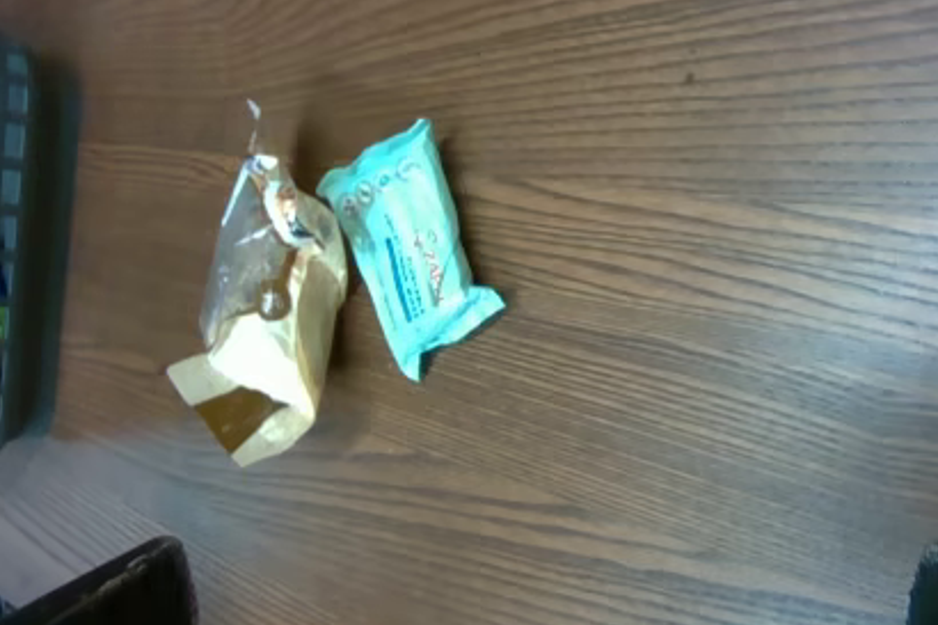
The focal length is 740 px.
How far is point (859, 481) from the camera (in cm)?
31.5
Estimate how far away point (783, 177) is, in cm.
33.4
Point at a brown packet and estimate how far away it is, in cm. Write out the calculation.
Location: (250, 383)
Opposite edges: (210, 286), (332, 330)
Apparent span = sqrt((332 - 210)**2 + (330 - 286)**2) = 130 px
Actual span ~ 7.2 cm
Distance = focal length * actual span / apparent span = 740 * 7.2 / 130 = 41.0 cm
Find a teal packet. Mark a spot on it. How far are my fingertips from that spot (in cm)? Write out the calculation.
Where the fingertips would meet: pixel (545, 580), depth ~ 9.5 cm
Teal packet: pixel (387, 195), depth ~ 40.8 cm
Ahead = object depth - fingertip depth = 40.8 - 9.5 = 31.3 cm
Right of the fingertips ~ -8.7 cm
Down from the fingertips ~ -9.7 cm
Straight-line distance = sqrt(ahead**2 + right**2 + down**2) = sqrt(31.3**2 + (-8.7)**2 + (-9.7)**2) = 33.9 cm
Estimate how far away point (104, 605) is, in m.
0.077
